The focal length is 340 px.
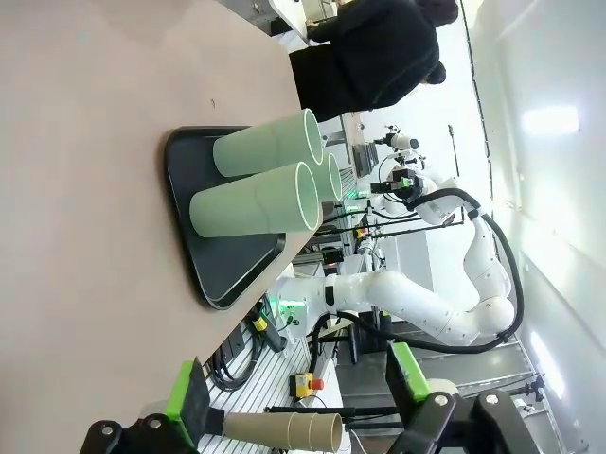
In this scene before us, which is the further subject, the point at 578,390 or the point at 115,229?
the point at 578,390

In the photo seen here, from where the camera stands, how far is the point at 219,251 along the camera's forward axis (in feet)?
1.645

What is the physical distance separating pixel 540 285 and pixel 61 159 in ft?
13.224

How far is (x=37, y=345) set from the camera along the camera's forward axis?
210mm

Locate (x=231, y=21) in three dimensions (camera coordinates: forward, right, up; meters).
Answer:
(0.628, -0.150, 0.451)

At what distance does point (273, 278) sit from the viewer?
26.71 inches

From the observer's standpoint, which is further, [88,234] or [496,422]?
[88,234]

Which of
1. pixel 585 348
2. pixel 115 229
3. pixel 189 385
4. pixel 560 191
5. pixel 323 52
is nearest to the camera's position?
pixel 189 385

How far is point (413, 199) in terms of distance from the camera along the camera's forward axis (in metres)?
0.944

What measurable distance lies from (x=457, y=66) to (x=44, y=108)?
3.696 metres

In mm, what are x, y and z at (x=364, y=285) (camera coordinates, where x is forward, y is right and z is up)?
(974, 180, -154)

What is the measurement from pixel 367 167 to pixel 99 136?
242.2cm

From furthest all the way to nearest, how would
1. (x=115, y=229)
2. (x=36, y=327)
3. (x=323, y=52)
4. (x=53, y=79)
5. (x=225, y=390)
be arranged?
1. (x=323, y=52)
2. (x=225, y=390)
3. (x=115, y=229)
4. (x=53, y=79)
5. (x=36, y=327)

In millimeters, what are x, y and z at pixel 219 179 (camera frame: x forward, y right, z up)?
(528, -130, 83)

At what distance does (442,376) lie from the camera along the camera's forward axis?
11.276 ft

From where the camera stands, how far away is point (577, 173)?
2155 mm

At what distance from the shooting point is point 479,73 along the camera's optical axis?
313.5cm

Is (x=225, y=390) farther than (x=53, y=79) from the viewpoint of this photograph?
Yes

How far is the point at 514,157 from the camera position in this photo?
3435 mm

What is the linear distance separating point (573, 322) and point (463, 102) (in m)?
2.466

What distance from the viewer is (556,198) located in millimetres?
2597

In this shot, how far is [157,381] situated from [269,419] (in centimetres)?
38.7

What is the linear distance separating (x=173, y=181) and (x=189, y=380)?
0.352m
